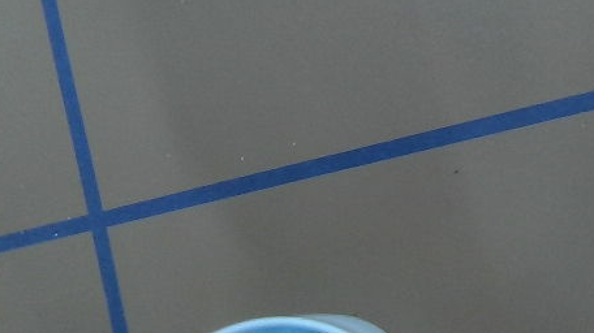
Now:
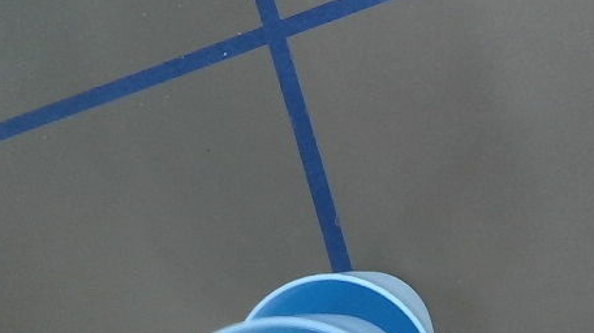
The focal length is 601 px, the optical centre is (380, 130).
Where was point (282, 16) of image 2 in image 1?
[105, 207]
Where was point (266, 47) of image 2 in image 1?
[89, 233]
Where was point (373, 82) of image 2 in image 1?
[174, 276]
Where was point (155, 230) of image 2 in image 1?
out of view
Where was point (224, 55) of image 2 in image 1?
[56, 235]
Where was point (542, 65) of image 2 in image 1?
[309, 280]
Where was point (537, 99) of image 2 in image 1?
[303, 308]
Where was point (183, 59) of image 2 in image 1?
[22, 234]
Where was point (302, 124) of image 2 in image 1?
[115, 303]
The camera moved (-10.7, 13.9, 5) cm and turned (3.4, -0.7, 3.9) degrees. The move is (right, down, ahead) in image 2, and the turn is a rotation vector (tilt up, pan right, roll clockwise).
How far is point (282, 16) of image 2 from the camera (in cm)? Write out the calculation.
In image 1: (105, 207)
Lens distortion: small
Without the rotation = (105, 207) rotated by (-3.4, 0.7, -3.9) degrees = (118, 261)
Shift in y = 261 - 16 = 245 px
Pixels from centre = 261 - 130 = 131 px
Depth = (focal length · move down - pixels from centre · move ahead) / shift = (601 · 13.9 - 131 · 5) / 245 = (8353.9 - 655) / 245 = 7698.9 / 245 = 31.4 cm
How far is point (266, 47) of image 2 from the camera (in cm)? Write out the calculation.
In image 1: (89, 233)
Lens distortion: small
Without the rotation = (89, 233) rotated by (-3.4, 0.7, -3.9) degrees = (103, 289)
Shift in y = 289 - 47 = 242 px
Pixels from centre = 289 - 130 = 159 px
Depth = (focal length · move down - pixels from centre · move ahead) / shift = (601 · 13.9 - 159 · 5) / 242 = (8353.9 - 795) / 242 = 7558.9 / 242 = 31.2 cm
